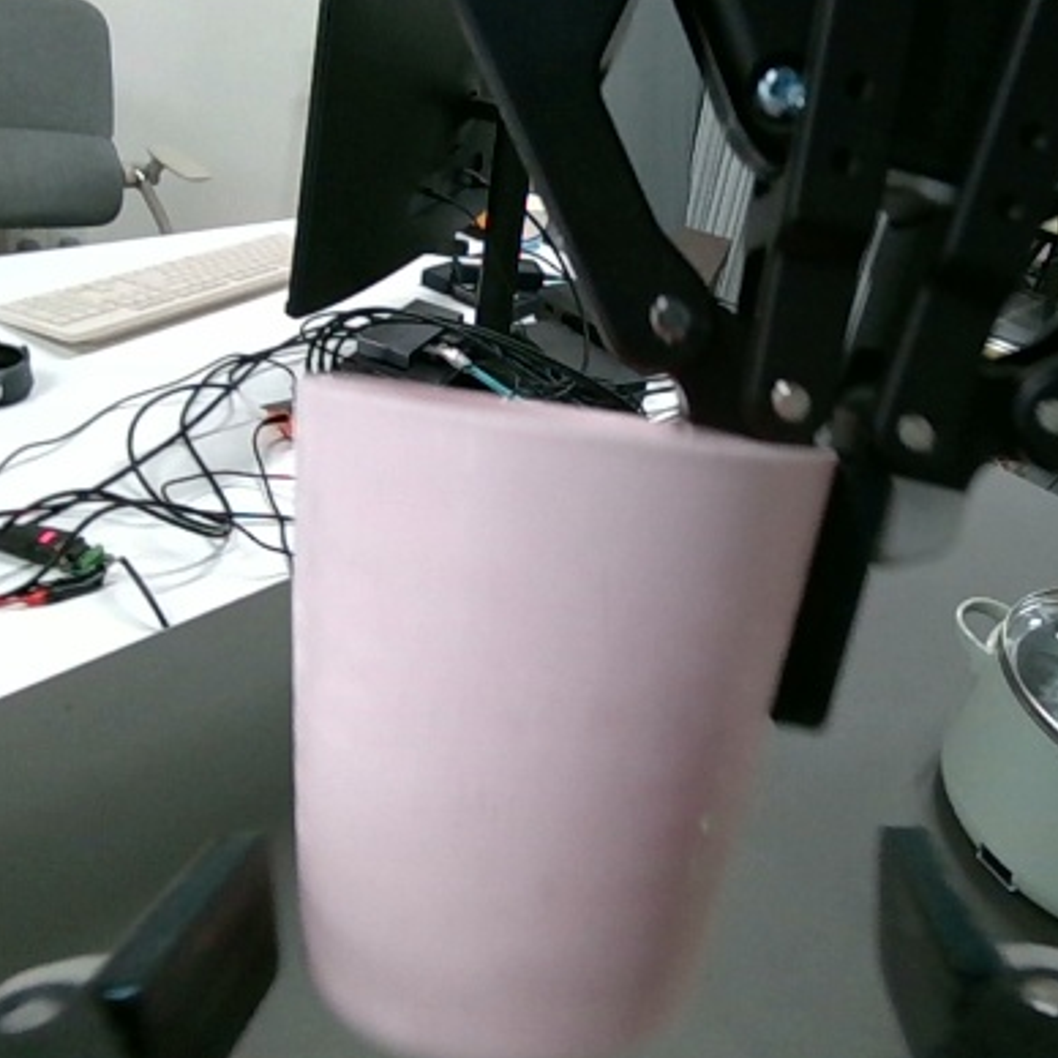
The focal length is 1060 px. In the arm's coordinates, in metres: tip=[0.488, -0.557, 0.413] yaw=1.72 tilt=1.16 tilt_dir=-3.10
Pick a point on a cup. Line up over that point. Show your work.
Cup: pixel (530, 718)
Going straight down, the gripper lands: below the image
Gap right in the image ≈ -0.015 m
Gap up in the image ≈ -0.023 m, after correcting for the viewing angle (in raw pixels, the point is above the landing spot)
Image right, in the arm's axes = (cos(yaw), sin(yaw)) = (cos(1.72), sin(1.72)) = (-0.149, 0.989)
Image up, in the arm's axes = (-sin(yaw), cos(yaw)) = (-0.989, -0.149)
Move = gap right × image right + gap up × image up = -0.015 × (-0.149, 0.989) + (-0.023) × (-0.989, -0.149) = (0.025, -0.011) m
New position = tip + move = (0.488, -0.557) + (0.025, -0.011) = (0.513, -0.568) m
Distance to move = √(0.025² + (-0.011)²) = 0.027 m
Lined up to begin with (within 0.02 m)? 0.027 ≥ 0.02, so no
